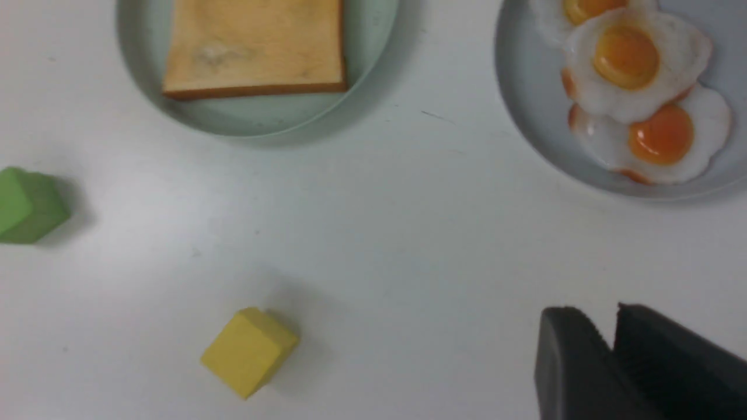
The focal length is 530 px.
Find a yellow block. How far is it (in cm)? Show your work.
Location: (249, 352)
Edge pixels: (223, 381), (276, 317)
Apparent span = sqrt((276 - 223)**2 + (381 - 317)**2) = 83 px
True span ~ 4.7 cm
Distance = focal length * true span / apparent span = 530 * 4.7 / 83 = 30.0 cm
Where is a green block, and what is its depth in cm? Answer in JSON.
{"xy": [31, 204], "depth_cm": 32.5}
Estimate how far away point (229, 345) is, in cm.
30.1
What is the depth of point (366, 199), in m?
0.338
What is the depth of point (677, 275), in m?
0.313
